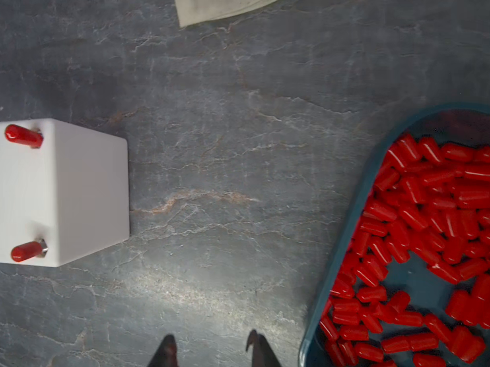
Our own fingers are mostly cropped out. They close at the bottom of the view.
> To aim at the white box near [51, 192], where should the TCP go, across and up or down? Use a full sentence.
Centering the claw on the white box near [51, 192] means moving it 4.9 inches left and 0.0 inches up.
